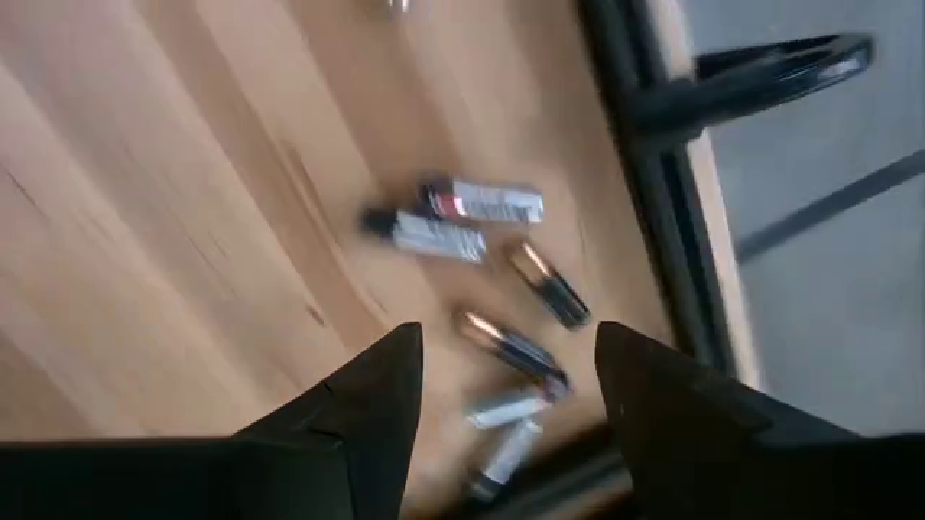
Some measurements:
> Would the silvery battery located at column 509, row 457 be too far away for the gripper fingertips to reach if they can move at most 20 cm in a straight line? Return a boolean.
False
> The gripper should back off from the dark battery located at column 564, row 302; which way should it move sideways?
Left
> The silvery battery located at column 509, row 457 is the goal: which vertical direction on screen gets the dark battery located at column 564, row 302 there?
Down
